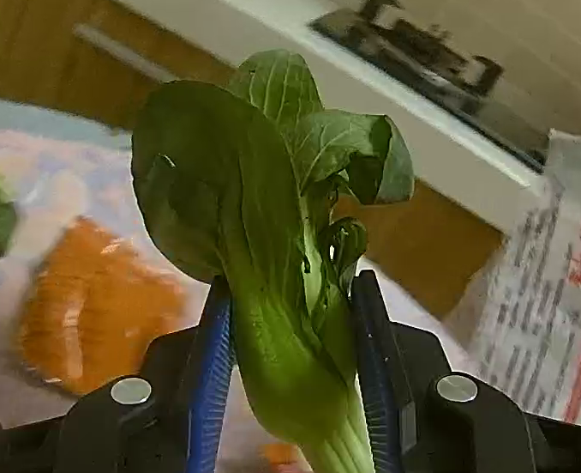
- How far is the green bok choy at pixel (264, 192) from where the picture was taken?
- 10.8cm
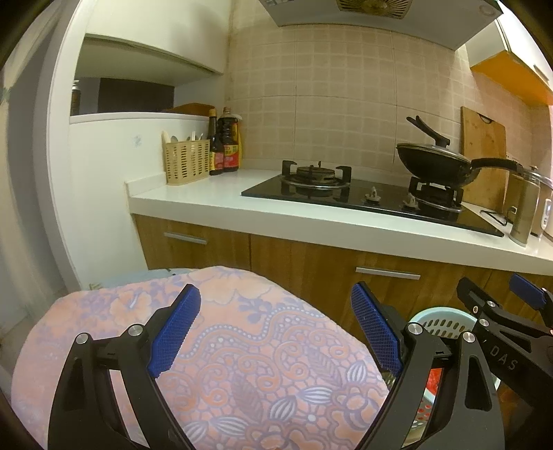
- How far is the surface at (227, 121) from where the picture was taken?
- 80.9cm
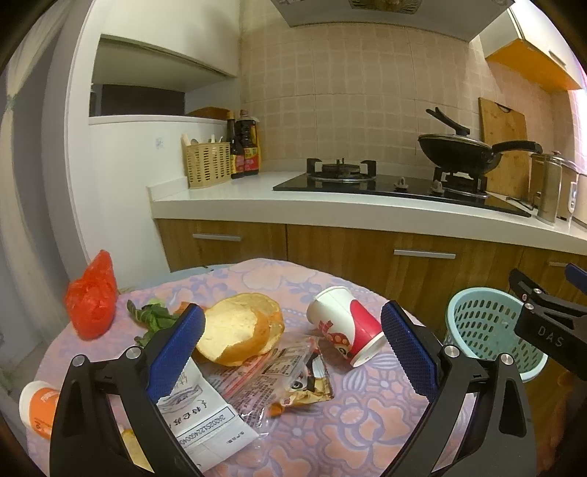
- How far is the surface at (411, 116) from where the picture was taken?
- 75.8cm
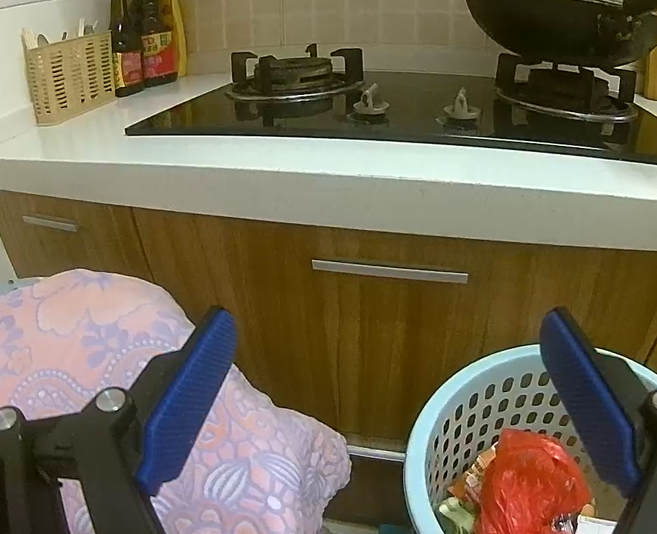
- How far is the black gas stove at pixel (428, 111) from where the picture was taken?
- 45.2cm
